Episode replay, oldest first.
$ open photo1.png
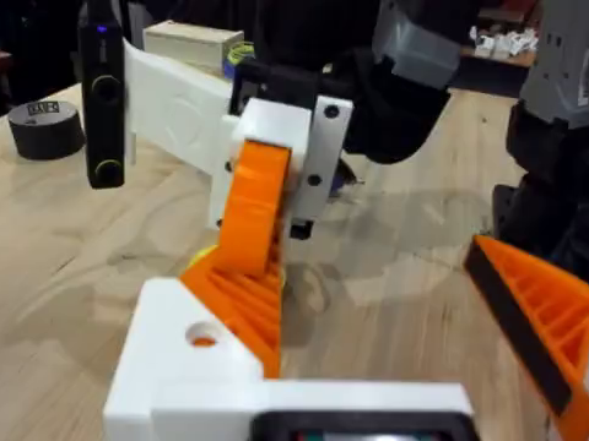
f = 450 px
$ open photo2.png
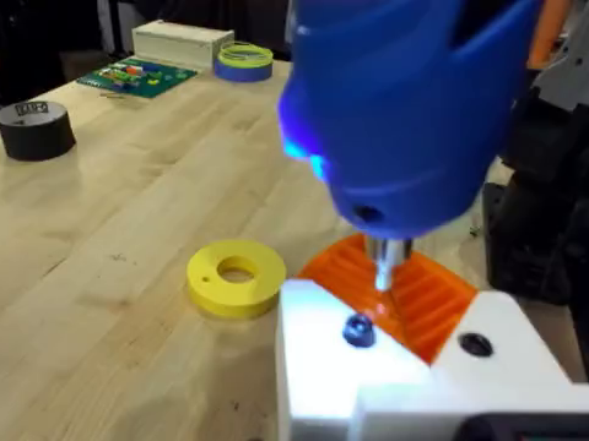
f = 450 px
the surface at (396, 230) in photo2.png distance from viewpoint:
9.7 centimetres
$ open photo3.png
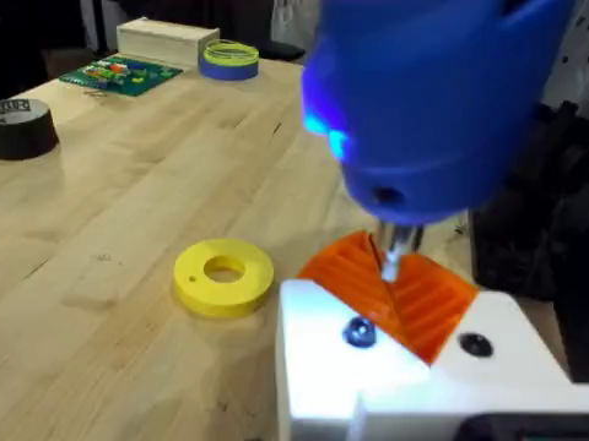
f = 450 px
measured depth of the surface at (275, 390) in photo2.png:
31.5 centimetres
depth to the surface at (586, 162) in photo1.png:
40.1 centimetres
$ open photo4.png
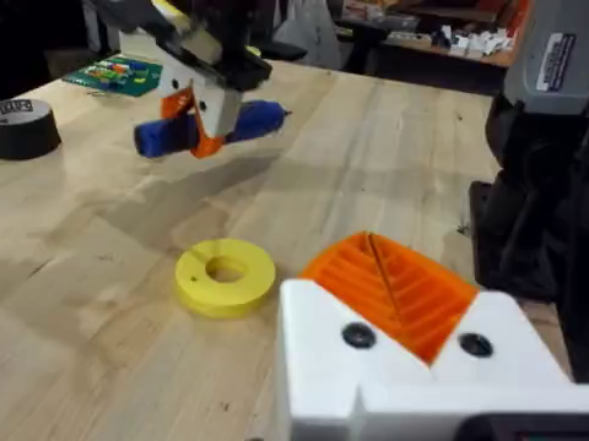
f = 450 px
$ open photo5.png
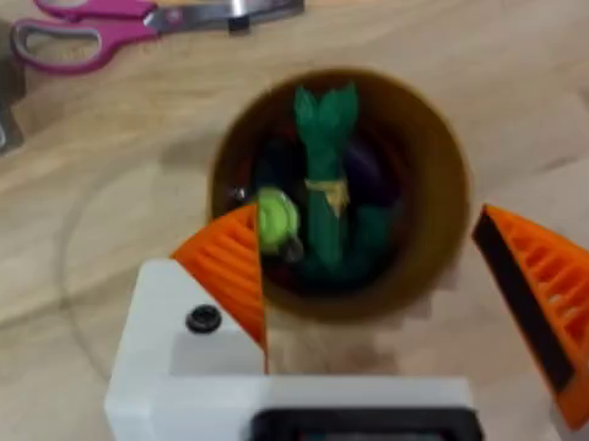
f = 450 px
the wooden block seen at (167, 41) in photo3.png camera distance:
88.9 centimetres
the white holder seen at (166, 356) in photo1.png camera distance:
12.3 centimetres
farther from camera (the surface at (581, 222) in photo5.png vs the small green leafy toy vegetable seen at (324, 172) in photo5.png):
The surface at (581, 222) in photo5.png
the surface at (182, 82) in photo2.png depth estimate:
82.8 centimetres
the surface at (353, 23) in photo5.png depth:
35.9 centimetres
